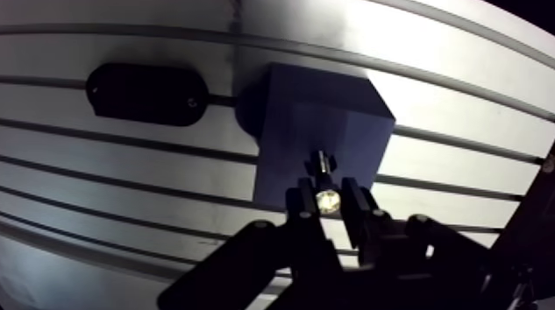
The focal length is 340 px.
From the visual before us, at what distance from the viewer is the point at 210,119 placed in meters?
0.265

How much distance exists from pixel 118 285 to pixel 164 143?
0.227 m

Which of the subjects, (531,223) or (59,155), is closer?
(59,155)

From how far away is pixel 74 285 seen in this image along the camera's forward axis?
0.388m

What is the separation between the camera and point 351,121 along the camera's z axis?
186 mm

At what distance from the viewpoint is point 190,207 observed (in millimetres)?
316

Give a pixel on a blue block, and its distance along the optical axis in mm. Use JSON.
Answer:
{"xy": [323, 131], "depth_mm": 190}

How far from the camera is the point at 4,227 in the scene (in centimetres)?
35.0

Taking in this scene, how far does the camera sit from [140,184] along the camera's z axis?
30.9 cm

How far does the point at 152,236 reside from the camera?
1.119 ft

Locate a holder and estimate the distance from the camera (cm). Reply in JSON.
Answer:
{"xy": [145, 94], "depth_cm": 23.7}

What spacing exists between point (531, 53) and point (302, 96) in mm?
224

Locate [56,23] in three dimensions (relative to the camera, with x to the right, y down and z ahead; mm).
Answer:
(-183, -111, 220)

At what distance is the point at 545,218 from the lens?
1.626 m

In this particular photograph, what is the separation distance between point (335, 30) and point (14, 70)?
0.941 feet

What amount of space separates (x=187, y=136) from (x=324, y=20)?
0.472ft

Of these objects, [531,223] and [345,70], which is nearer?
[345,70]

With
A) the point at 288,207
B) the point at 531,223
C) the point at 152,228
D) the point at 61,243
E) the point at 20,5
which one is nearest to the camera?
the point at 288,207

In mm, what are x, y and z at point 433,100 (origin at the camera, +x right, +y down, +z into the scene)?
(127, -44, 250)
